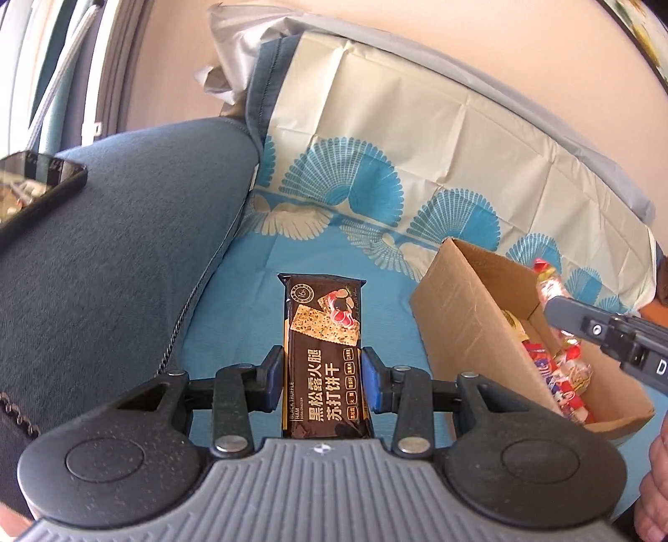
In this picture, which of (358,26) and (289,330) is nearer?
(289,330)

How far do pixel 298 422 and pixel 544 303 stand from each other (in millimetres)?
157

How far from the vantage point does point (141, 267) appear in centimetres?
17.9

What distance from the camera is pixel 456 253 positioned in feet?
1.307

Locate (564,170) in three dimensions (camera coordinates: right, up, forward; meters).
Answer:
(0.701, 0.317, 0.663)

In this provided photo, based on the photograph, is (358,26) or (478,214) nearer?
(358,26)

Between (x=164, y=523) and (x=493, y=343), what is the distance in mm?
312

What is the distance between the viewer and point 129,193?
0.191 meters

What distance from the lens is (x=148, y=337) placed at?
0.193 m

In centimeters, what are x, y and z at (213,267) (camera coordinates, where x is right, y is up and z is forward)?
(-15.0, 1.6, 40.3)

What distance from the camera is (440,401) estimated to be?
90 mm

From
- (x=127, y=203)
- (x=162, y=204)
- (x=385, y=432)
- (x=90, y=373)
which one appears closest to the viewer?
(x=90, y=373)

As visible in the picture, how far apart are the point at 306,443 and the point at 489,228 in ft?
2.580

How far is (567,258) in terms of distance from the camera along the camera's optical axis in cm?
75.6

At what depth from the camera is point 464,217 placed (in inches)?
27.02

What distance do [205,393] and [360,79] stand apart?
2.197ft

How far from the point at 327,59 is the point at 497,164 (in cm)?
47.4

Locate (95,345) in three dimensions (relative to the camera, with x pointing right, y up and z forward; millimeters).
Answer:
(-119, -35, 127)

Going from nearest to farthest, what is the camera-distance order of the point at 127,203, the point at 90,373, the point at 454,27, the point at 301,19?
1. the point at 90,373
2. the point at 127,203
3. the point at 301,19
4. the point at 454,27

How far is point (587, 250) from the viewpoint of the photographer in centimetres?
75.3

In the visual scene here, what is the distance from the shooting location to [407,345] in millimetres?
410

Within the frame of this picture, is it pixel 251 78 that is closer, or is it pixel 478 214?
pixel 251 78

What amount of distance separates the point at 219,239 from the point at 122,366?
0.857ft
